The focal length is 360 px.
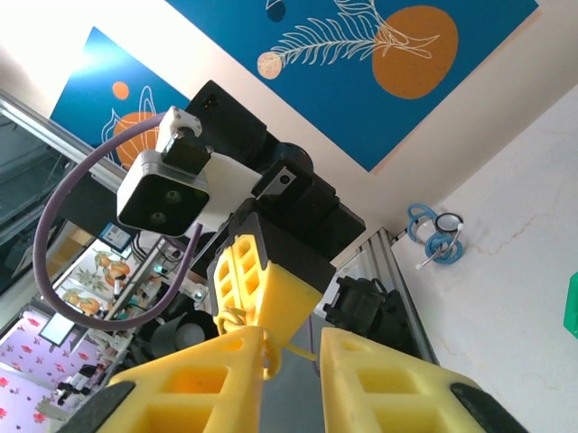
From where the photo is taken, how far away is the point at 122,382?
63 millimetres

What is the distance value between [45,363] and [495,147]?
407.5cm

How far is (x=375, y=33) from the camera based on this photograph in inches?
25.49

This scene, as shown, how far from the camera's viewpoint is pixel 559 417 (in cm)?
35.4

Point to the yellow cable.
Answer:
[274, 354]

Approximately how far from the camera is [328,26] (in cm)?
64.7

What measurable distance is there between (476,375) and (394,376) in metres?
0.466

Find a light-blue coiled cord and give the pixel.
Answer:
(433, 235)

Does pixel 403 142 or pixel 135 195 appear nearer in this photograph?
pixel 135 195

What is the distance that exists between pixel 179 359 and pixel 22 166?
6277 mm

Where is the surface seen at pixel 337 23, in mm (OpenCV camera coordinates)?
(91, -352, 644)

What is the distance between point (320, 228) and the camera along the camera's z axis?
0.218 meters

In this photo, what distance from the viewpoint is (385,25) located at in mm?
640

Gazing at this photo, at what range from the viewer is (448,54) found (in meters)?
0.657

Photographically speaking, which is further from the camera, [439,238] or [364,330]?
[439,238]

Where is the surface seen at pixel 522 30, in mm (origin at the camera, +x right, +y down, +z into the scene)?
(424, -336, 633)

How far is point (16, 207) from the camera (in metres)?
5.136

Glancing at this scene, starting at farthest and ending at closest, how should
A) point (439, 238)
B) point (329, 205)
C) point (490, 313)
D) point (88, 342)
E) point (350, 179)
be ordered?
point (88, 342), point (350, 179), point (439, 238), point (490, 313), point (329, 205)

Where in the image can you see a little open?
(296,338)

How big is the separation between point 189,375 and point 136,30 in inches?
29.94
